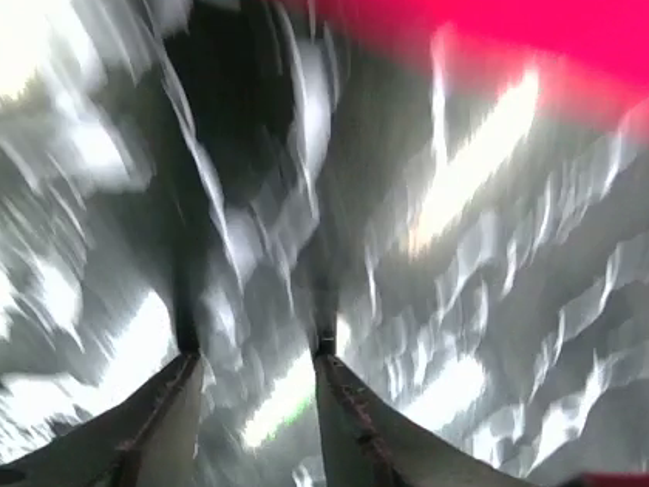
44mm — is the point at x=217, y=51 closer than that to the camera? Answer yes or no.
no

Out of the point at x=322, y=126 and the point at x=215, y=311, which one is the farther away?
the point at x=215, y=311

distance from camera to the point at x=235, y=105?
105mm

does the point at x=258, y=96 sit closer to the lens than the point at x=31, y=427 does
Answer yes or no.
yes

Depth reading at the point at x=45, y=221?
114mm

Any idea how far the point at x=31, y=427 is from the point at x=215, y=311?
69mm

